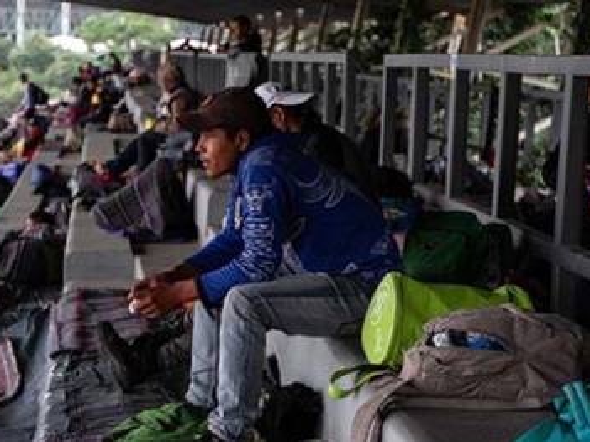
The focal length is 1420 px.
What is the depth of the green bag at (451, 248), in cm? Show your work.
Edge pixels: (402, 251), (513, 251)
Actual size ≈ 39.4 cm
Apparent size = 513 − 402 = 111 px
Depth = focal length × actual size / apparent size = 1420 × 39.4 / 111 = 504.0 cm
